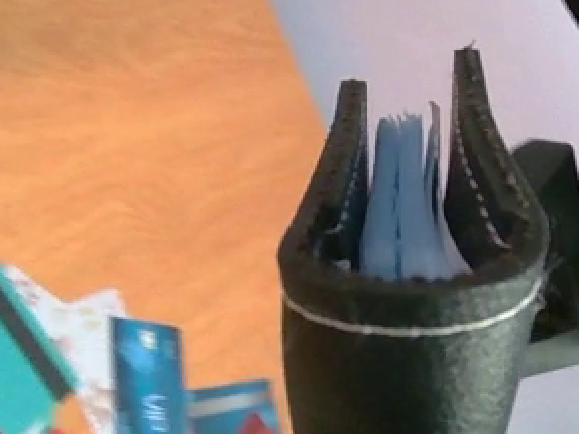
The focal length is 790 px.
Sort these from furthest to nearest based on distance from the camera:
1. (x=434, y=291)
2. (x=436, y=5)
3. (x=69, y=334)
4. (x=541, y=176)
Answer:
(x=436, y=5), (x=69, y=334), (x=541, y=176), (x=434, y=291)

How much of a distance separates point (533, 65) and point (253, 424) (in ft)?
1.278

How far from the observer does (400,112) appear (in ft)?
2.426

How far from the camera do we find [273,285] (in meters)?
0.593

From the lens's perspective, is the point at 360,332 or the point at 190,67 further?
the point at 190,67

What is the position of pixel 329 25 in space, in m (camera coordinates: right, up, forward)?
(0.039, 0.178, 0.748)

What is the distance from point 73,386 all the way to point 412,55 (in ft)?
1.446

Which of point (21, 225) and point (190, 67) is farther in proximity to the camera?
point (190, 67)

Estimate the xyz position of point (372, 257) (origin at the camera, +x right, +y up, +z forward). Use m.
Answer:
(0.008, -0.004, 0.071)

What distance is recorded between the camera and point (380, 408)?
5.7 centimetres

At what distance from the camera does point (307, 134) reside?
0.706 meters

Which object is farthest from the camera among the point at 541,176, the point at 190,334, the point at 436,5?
the point at 436,5

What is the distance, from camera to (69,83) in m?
0.499

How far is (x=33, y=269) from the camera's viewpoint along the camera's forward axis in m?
0.432

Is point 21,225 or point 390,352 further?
point 21,225

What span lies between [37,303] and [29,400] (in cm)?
5.2

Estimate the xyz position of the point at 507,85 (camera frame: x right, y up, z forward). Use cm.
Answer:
(19.3, 11.6, 69.0)

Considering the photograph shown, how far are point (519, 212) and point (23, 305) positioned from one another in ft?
1.281

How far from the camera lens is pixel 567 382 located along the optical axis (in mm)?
752

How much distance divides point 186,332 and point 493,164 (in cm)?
44.9

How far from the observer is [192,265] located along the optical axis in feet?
1.742

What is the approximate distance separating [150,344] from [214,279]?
0.263ft

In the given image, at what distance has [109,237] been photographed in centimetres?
48.1
